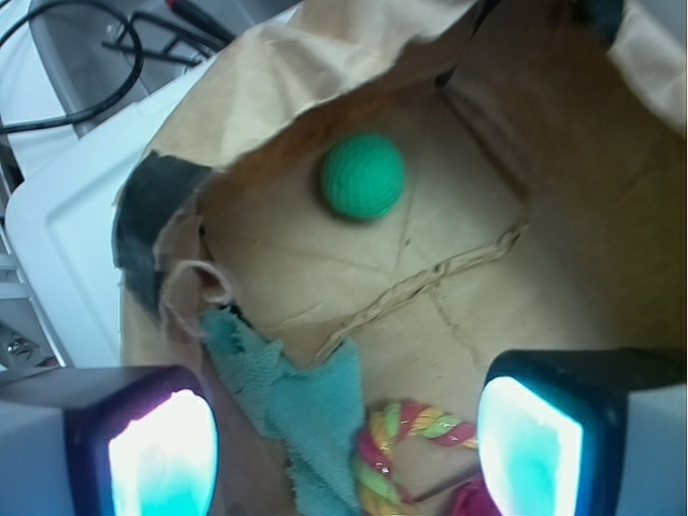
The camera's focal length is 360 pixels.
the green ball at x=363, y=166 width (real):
4 cm.
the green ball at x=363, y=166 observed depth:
16 cm.
